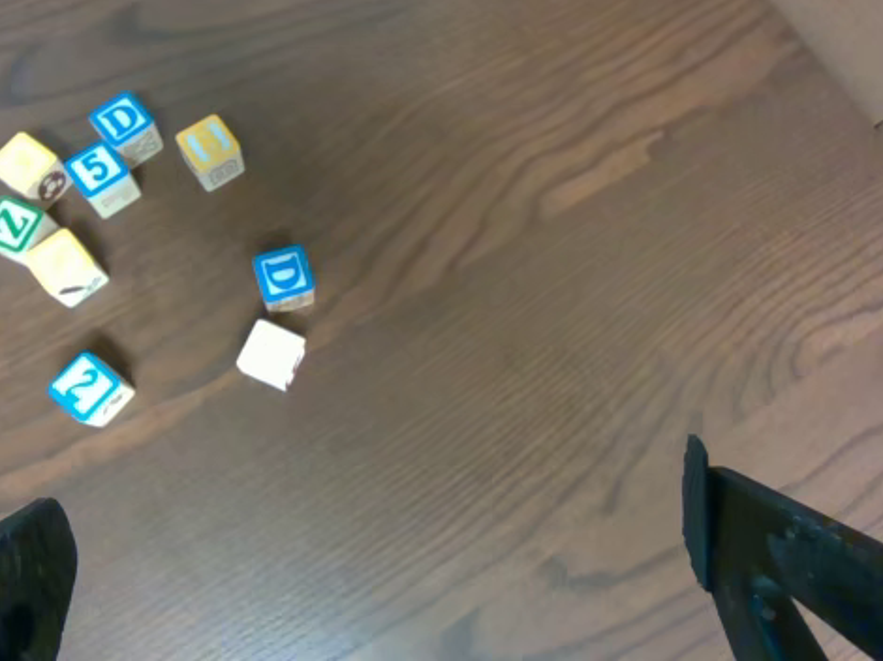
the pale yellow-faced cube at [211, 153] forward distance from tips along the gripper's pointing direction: 327 mm
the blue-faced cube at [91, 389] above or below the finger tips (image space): above
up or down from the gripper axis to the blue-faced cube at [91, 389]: down
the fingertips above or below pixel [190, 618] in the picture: above
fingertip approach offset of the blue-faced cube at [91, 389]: 223 mm
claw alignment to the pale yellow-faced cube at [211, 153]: left 102 mm, then up 7 mm
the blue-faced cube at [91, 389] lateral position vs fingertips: left 157 mm
